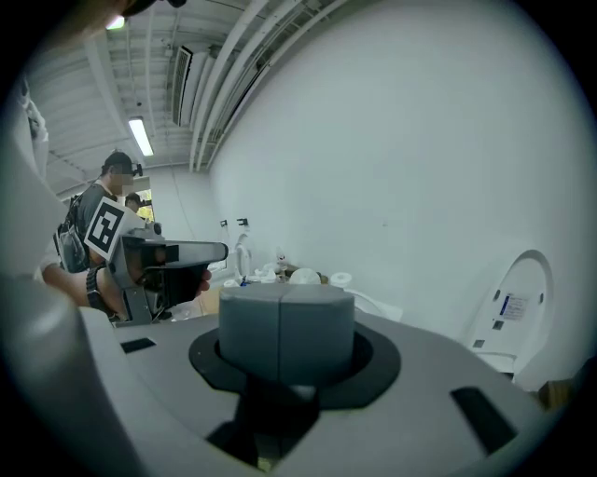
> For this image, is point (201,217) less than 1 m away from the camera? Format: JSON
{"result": false}
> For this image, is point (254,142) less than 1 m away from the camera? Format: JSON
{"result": false}
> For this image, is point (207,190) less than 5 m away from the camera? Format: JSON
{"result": true}
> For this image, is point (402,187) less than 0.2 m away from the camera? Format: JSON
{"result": false}
